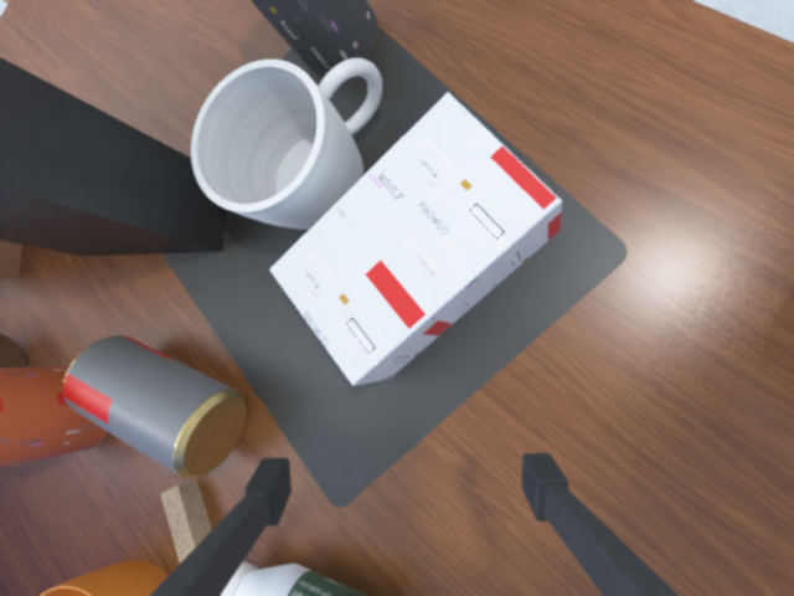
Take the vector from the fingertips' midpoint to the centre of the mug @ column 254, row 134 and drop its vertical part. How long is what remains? 21.2cm
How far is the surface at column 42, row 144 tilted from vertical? 0°
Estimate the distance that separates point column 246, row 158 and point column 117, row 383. 18.5cm
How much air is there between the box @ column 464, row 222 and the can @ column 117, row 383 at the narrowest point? 9.0cm
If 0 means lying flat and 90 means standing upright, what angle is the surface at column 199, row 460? 90°
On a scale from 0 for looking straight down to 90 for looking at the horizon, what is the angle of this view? 20°
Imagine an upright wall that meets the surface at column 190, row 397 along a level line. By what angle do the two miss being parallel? 41°
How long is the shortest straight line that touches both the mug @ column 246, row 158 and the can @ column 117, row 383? 12.1cm
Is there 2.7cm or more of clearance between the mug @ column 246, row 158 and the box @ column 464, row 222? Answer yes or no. No
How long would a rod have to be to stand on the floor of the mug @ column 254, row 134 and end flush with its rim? 7.6cm
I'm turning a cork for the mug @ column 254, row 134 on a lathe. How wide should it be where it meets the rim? 8.8cm
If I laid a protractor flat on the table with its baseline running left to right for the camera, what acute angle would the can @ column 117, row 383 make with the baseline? 20°
